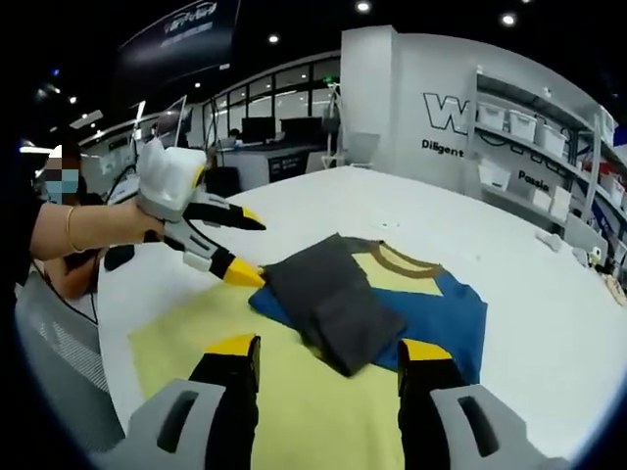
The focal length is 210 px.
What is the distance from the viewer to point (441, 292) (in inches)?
10.50

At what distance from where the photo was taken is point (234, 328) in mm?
215

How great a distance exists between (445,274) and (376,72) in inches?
100.63

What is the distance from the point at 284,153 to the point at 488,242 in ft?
7.028

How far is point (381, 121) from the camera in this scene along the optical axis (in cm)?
202.0

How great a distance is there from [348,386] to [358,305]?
0.098 m

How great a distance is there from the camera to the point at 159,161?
0.441 ft

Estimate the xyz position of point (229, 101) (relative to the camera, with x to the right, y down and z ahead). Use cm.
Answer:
(-248.8, -376.5, 400.2)

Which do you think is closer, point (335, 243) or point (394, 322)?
point (394, 322)

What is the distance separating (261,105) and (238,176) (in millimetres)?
2638

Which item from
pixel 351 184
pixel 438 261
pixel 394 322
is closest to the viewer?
pixel 394 322

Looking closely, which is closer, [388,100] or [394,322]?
[394,322]

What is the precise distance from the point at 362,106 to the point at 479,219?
7.097ft

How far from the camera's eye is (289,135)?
326.9 cm

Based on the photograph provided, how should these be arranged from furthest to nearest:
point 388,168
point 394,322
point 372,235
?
point 388,168 > point 372,235 > point 394,322

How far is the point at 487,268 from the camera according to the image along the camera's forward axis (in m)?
0.322

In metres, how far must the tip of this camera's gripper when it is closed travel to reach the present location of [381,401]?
0.101

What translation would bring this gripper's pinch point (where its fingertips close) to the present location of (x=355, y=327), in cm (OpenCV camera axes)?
(2.1, 3.4, 8.4)

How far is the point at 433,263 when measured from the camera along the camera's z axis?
0.328 meters

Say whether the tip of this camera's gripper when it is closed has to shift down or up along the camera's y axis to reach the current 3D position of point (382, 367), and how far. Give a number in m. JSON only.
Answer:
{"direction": "down", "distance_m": 0.070}

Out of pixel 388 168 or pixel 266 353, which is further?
pixel 388 168

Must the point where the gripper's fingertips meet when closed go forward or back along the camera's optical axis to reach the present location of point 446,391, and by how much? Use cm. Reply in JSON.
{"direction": "back", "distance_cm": 7.5}

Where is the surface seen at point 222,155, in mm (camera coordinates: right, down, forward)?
(-1346, -1190, 2299)

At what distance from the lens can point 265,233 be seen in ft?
1.350

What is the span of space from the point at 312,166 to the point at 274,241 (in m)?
2.173

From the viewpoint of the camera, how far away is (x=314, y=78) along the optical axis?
2799mm

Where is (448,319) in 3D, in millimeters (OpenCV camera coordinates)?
(160, 96, 222)
